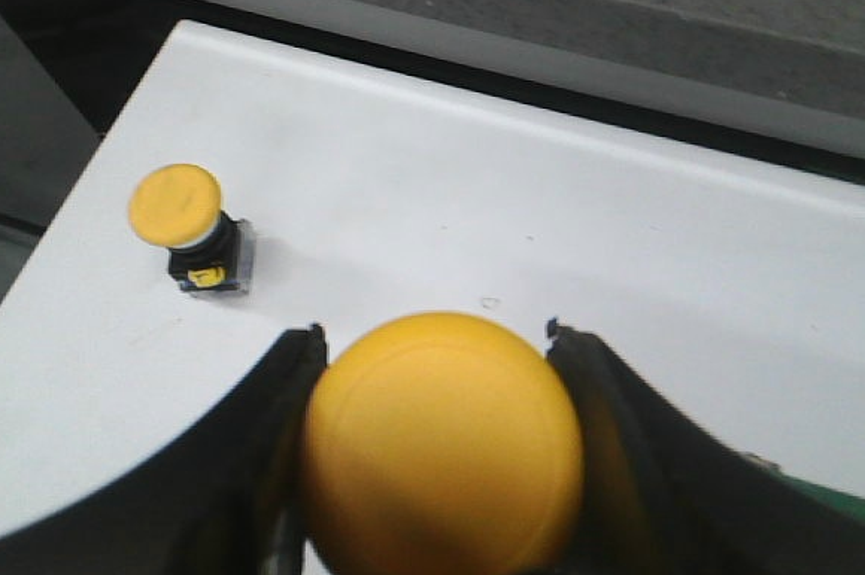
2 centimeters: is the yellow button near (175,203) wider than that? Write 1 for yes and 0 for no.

1

